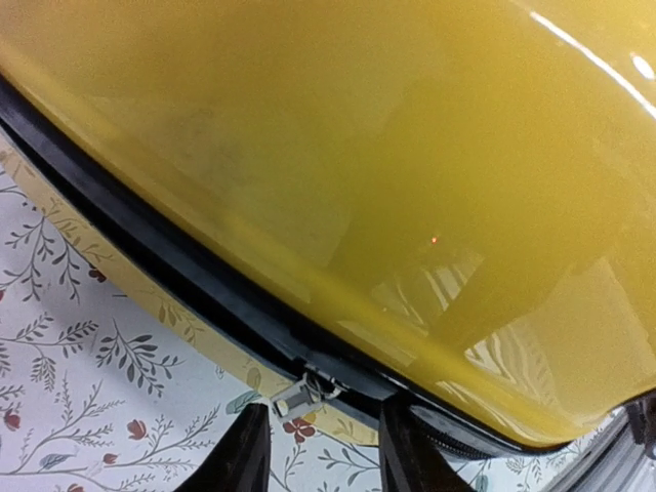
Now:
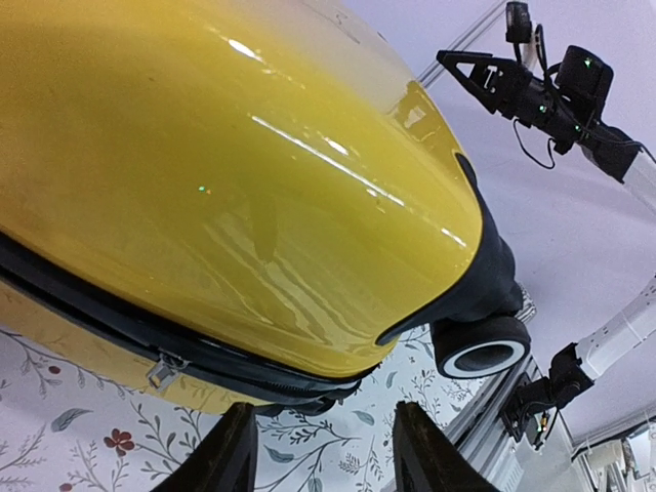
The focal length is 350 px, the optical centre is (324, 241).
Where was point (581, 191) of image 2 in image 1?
out of view
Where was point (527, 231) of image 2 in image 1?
out of view
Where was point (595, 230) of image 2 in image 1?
out of view
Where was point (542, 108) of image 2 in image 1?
out of view
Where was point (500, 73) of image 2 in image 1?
out of view
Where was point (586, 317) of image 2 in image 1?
out of view
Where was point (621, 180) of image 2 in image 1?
out of view
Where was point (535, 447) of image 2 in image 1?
out of view
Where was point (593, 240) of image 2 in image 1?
out of view
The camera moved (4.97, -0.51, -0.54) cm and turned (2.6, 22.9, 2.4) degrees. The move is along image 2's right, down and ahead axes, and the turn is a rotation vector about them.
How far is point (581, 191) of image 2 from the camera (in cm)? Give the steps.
Same point in image 1: out of view, so can't triangulate
Estimated depth ≈ 63.8 cm
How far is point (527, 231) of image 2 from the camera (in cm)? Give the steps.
Same point in image 1: out of view, so can't triangulate
Estimated depth ≈ 73.5 cm
